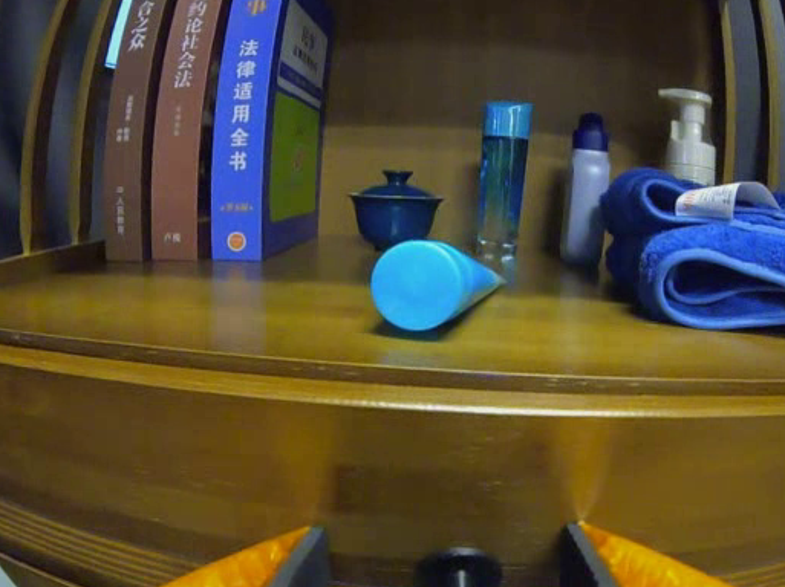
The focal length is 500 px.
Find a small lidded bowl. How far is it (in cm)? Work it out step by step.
Position in the image: (397, 208)
Edge pixels: (356, 218), (437, 196)
Size in the image = sqrt((437 - 356)^2 + (218 - 196)^2) = 84 px
True size ≈ 6.4 cm
Depth = focal length * true size / size in the image = 500 * 6.4 / 84 = 38.1 cm
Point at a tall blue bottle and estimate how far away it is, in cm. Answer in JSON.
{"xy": [504, 179], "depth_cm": 36.8}
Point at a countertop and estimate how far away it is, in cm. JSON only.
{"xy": [224, 327], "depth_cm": 16.4}
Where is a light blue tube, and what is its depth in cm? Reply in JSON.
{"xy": [432, 285], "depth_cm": 16.6}
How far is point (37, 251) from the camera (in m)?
0.230
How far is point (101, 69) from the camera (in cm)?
23.8
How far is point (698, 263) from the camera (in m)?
0.205
